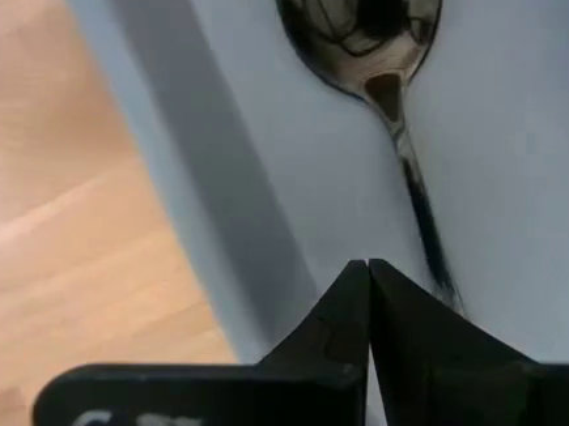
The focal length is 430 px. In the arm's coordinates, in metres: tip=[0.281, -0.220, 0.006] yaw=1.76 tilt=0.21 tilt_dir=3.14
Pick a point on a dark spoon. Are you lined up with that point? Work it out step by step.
Dark spoon: pixel (359, 20)
Going straight down, the gripper lands at: (350, 256)
Error right in the picture ≈ 0.001 m
Error up in the picture ≈ 0.068 m
Picture right, in the arm's axes = (cos(yaw), sin(yaw)) = (cos(1.76), sin(1.76)) = (-0.188, 0.982)
Picture up, in the arm's axes = (-sin(yaw), cos(yaw)) = (-0.982, -0.188)
Move = error right × picture right + error up × picture up = 0.001 × (-0.188, 0.982) + 0.068 × (-0.982, -0.188) = (-0.067, -0.012) m
Target = tip + move = (0.281, -0.220) + (-0.067, -0.012) = (0.214, -0.232) m
Length of the move = √((-0.067)² + (-0.012)²) = 0.068 m
Lined up (within 0.02 m)? 0.068 ≥ 0.02, so no
